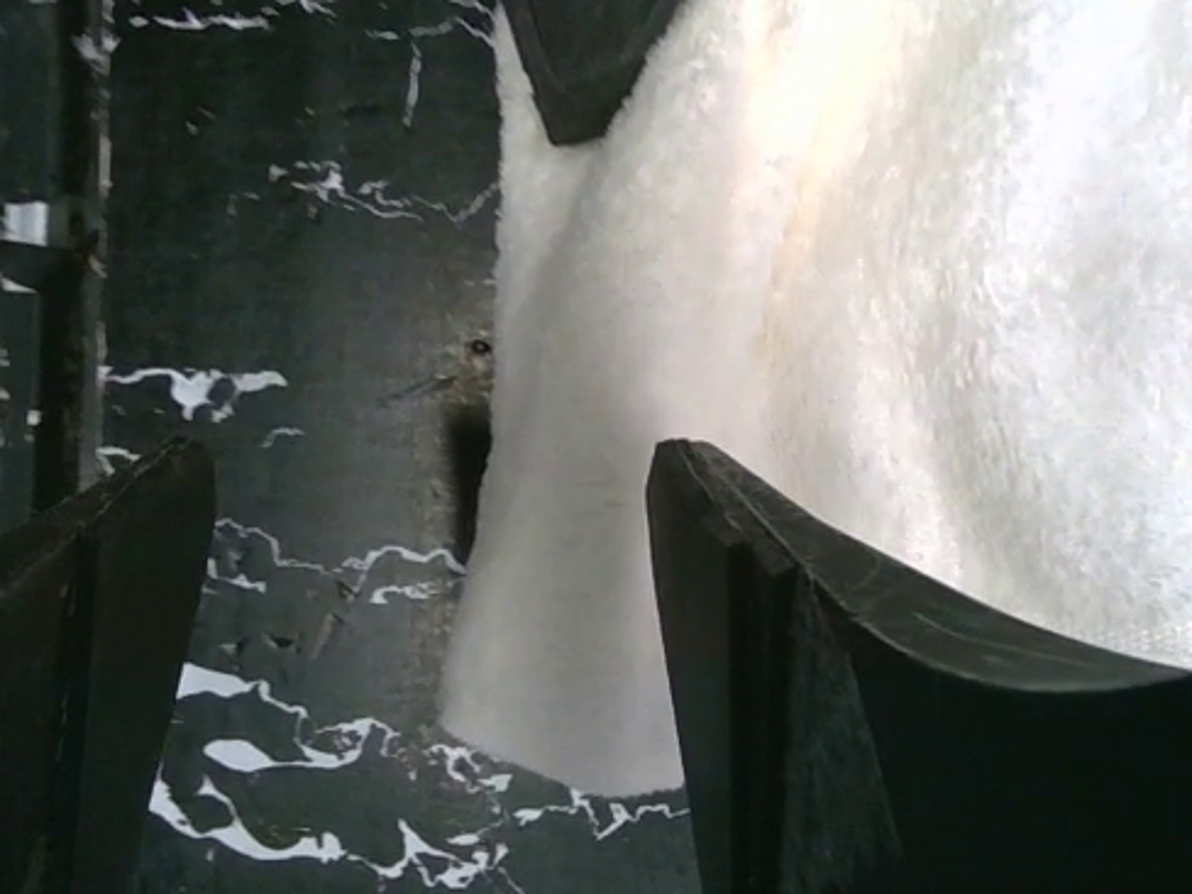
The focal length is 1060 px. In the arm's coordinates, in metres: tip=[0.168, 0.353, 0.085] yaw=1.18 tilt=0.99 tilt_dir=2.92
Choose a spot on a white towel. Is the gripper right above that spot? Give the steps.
White towel: pixel (1029, 235)
Where the gripper would land: (494, 453)
Error right in the image: about 0.090 m
Error up in the image: about 0.036 m
Image right, in the arm's axes = (cos(yaw), sin(yaw)) = (cos(1.18), sin(1.18)) = (0.381, 0.925)
Image up, in the arm's axes = (-sin(yaw), cos(yaw)) = (-0.925, 0.381)
Move = error right * image right + error up * image up = 0.090 * (0.381, 0.925) + 0.036 * (-0.925, 0.381) = (0.001, 0.097) m
New position = tip + move = (0.168, 0.353) + (0.001, 0.097) = (0.169, 0.450) m
Distance to move = sqrt(0.001^2 + 0.097^2) = 0.097 m
Lined up (within 0.02 m)? 0.097 >= 0.02, so no
